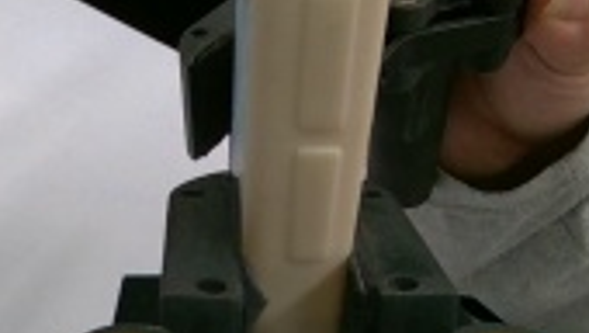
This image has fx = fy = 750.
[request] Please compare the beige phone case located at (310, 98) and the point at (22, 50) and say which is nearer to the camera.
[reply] Pretty sure it's the beige phone case located at (310, 98).
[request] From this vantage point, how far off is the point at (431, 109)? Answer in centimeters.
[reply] Around 23.4 cm.
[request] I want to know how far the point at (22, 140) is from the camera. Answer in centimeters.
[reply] 40.8 cm.
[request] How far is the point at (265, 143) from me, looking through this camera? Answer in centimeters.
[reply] The point at (265, 143) sits about 8.3 cm away.
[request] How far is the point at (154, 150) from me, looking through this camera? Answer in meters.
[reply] 0.458 m.
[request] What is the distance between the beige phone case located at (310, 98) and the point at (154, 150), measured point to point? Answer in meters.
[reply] The distance is about 0.388 m.
